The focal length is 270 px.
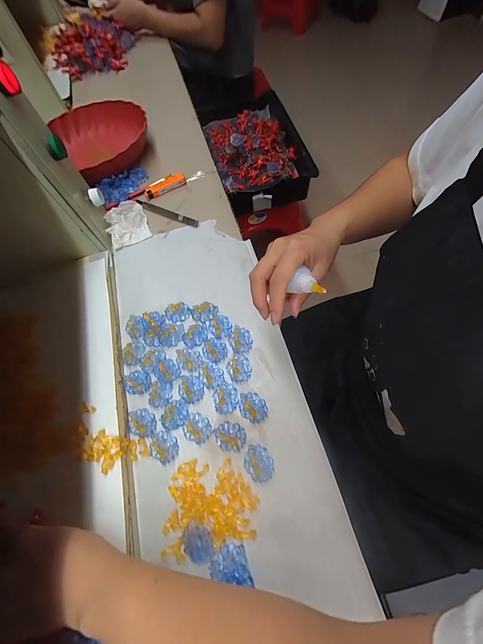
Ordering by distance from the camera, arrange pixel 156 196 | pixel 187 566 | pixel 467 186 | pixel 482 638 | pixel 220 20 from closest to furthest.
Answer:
pixel 482 638, pixel 467 186, pixel 187 566, pixel 156 196, pixel 220 20

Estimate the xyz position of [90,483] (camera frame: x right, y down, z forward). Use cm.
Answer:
(-16.8, 18.0, 30.5)

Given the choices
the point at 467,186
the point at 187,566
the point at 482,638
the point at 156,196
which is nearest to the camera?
the point at 482,638

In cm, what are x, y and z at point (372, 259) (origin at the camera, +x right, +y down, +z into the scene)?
(24.9, -11.8, 52.0)

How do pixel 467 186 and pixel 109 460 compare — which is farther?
pixel 109 460

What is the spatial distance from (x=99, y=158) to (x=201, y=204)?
1.236ft

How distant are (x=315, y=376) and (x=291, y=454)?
0.532 feet

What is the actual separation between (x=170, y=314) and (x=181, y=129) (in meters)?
0.46

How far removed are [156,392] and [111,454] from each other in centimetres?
8.3

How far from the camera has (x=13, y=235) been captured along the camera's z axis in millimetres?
389

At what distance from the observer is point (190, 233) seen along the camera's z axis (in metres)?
0.47

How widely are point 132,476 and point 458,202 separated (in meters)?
0.41

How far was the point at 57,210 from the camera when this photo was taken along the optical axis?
14.67 inches

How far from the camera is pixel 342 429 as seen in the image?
419mm

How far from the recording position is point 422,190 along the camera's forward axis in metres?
0.33

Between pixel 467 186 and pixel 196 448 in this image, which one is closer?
pixel 467 186

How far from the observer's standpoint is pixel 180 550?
0.914ft

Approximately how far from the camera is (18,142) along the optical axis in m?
0.30

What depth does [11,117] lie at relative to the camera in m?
0.30

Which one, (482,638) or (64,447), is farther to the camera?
(64,447)

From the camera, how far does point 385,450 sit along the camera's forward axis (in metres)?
0.39

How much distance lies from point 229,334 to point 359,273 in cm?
31.5

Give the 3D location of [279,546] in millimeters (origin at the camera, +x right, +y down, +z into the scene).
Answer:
(39, 226, 276)
